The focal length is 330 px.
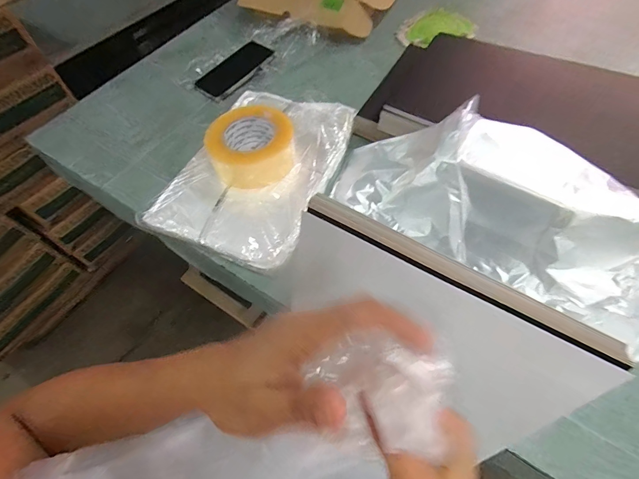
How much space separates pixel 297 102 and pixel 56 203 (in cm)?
104.0

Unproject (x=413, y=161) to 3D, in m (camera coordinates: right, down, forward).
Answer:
(0.127, -0.105, 0.450)

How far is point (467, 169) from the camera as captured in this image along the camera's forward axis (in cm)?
39.5

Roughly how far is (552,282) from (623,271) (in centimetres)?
6.9

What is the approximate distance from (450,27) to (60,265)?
1.508 m

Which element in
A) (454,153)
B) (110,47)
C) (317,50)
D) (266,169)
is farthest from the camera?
(110,47)

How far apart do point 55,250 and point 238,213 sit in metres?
1.154

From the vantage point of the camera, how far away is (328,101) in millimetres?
604

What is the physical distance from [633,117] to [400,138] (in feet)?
1.126

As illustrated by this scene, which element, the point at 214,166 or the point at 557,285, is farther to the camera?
the point at 214,166

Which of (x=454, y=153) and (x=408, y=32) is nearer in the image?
(x=454, y=153)

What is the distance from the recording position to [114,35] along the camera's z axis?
1.183 meters

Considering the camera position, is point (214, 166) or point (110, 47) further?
point (110, 47)

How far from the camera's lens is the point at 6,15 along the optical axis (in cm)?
86.9

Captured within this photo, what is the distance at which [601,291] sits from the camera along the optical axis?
0.383 meters

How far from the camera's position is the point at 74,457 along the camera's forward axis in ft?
0.733

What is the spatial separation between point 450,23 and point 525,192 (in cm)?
57.9

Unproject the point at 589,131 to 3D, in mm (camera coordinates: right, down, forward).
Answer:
(403, -161, 496)

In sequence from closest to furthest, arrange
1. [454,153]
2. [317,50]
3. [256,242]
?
1. [454,153]
2. [256,242]
3. [317,50]

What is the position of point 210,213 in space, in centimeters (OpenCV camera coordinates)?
(-16.0, -3.9, 48.9)

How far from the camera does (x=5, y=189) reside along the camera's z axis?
1.020m

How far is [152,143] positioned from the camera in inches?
24.72

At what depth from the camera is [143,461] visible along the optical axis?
0.254 metres
